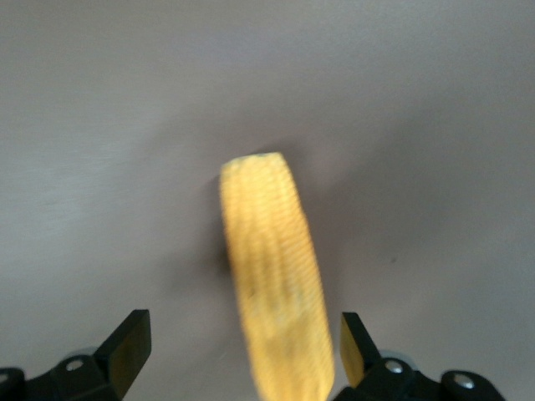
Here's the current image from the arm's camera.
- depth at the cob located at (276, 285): 17.6 centimetres
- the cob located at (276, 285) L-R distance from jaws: right by 1.5 centimetres
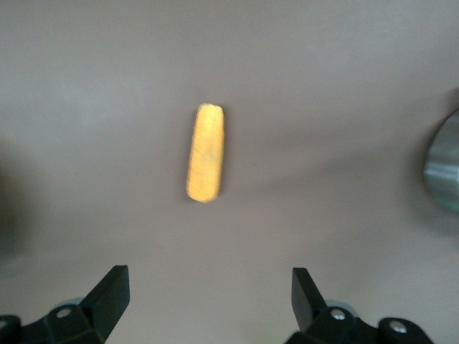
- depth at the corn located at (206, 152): 43.2 centimetres
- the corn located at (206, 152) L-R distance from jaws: left by 2.6 centimetres
